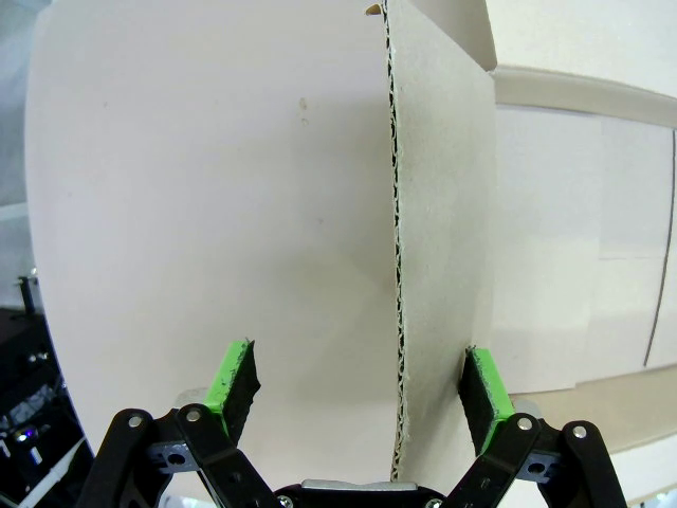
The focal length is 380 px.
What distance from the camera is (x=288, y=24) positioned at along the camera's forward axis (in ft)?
0.86

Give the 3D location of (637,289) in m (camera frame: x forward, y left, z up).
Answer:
(0.277, -0.274, -0.027)

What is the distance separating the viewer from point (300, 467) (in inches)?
13.94

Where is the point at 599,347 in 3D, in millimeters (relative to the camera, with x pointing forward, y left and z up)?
(293, -241, -81)

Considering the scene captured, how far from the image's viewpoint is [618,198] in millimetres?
261

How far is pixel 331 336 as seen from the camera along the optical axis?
31.6 cm

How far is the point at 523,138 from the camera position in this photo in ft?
0.85

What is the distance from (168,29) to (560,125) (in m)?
0.34

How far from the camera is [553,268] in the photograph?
0.28m

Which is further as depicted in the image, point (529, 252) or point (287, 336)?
point (287, 336)

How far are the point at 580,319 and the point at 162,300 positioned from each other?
374 millimetres

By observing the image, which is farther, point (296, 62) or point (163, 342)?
point (163, 342)

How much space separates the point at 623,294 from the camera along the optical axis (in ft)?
0.92

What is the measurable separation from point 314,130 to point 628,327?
0.33 metres

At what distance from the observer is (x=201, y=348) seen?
1.089 feet

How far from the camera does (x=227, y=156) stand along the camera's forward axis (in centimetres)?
29.0

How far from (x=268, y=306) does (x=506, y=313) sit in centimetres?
19.7

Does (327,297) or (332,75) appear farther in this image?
(327,297)

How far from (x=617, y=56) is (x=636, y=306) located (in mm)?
238

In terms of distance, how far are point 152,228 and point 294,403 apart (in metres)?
0.20

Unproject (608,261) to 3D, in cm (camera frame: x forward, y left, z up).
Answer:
(27.5, -23.2, -0.2)
